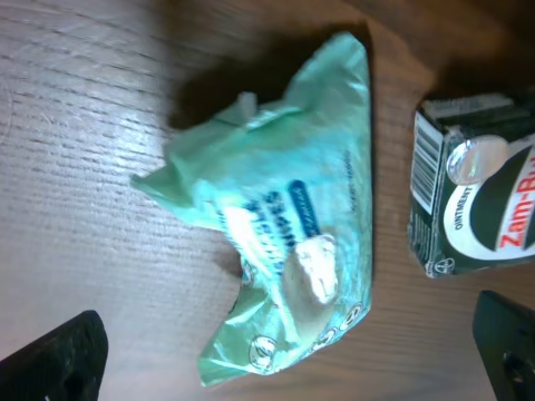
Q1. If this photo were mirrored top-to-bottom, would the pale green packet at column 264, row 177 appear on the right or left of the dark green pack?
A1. left

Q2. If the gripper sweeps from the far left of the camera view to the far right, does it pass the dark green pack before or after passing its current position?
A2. after

